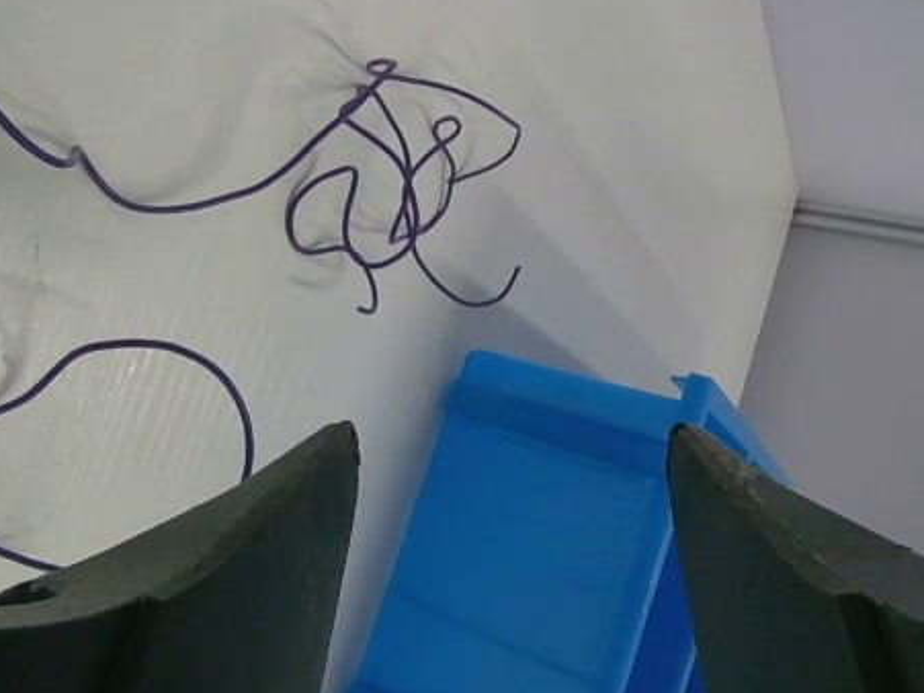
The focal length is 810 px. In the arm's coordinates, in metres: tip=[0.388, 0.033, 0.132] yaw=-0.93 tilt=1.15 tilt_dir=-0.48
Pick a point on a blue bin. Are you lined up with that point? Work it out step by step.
Blue bin: pixel (525, 691)
Spot straight below the gripper: (89, 320)
Offset right in the picture ≈ 0.081 m
Offset up in the picture ≈ -0.177 m
Picture right, in the arm's axes = (cos(yaw), sin(yaw)) = (cos(-0.93), sin(-0.93)) = (0.598, -0.802)
Picture up, in the arm's axes = (-sin(yaw), cos(yaw)) = (0.802, 0.598)
Move = offset right * picture right + offset up * picture up = 0.081 * (0.598, -0.802) + (-0.177) * (0.802, 0.598) = (-0.094, -0.171) m
New position = tip + move = (0.388, 0.033) + (-0.094, -0.171) = (0.294, -0.138) m
Length of the move = sqrt((-0.094)^2 + (-0.171)^2) = 0.195 m
Lined up (within 0.02 m)? 0.195 >= 0.02, so no
